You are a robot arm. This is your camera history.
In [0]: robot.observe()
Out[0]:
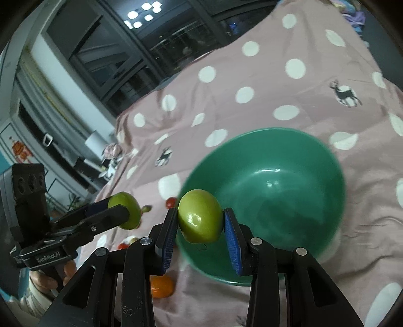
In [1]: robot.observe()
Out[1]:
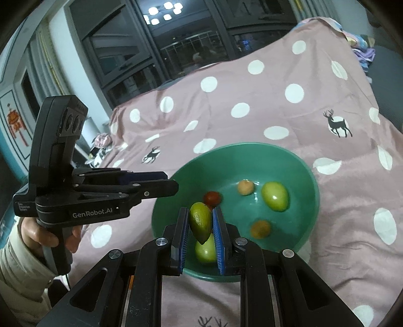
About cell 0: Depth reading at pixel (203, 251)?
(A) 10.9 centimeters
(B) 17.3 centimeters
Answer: (B) 17.3 centimeters
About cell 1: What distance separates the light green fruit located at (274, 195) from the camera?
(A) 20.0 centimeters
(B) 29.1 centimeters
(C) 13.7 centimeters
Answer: (A) 20.0 centimeters
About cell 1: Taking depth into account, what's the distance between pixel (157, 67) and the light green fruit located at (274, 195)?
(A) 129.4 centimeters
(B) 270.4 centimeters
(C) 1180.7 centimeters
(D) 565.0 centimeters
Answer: (A) 129.4 centimeters
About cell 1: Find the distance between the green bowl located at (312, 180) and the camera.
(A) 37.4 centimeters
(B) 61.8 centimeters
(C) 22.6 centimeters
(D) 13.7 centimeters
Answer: (D) 13.7 centimeters
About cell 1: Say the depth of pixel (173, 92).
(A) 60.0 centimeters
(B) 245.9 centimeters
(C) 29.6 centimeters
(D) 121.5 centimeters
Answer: (A) 60.0 centimeters
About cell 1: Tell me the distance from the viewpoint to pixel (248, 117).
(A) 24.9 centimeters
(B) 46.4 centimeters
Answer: (B) 46.4 centimeters
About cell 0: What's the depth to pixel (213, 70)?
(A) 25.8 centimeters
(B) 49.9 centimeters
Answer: (B) 49.9 centimeters
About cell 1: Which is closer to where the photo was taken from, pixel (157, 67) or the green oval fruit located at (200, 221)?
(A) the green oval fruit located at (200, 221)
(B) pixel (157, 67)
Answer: (A) the green oval fruit located at (200, 221)
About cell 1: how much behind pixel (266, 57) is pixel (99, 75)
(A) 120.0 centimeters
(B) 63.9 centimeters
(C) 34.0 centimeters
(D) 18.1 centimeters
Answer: (B) 63.9 centimeters
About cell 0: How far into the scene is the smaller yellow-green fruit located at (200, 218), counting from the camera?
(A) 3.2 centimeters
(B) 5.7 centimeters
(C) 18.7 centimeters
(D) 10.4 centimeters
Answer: (D) 10.4 centimeters
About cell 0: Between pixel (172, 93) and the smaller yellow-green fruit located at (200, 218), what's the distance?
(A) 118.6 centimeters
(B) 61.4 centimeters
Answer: (B) 61.4 centimeters
